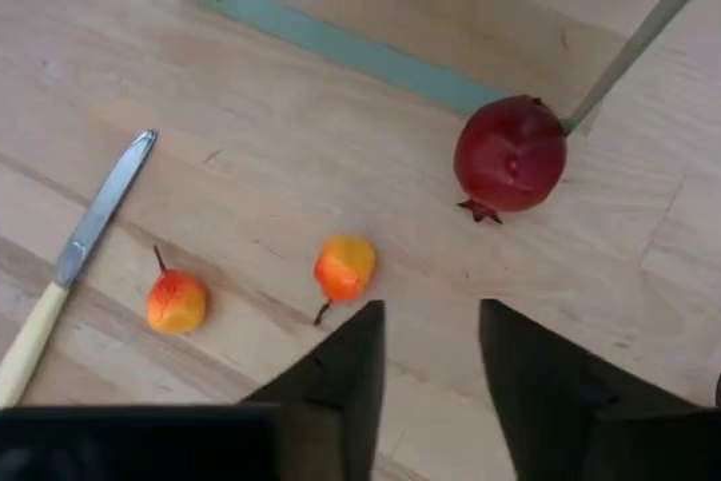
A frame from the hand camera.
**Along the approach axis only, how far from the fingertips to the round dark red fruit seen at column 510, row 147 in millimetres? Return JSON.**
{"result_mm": 72}

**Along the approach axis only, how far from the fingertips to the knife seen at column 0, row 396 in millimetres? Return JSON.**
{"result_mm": 111}

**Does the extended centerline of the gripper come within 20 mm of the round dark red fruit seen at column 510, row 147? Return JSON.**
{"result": false}

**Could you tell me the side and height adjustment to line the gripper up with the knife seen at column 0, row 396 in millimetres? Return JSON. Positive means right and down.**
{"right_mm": -245, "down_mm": 122}

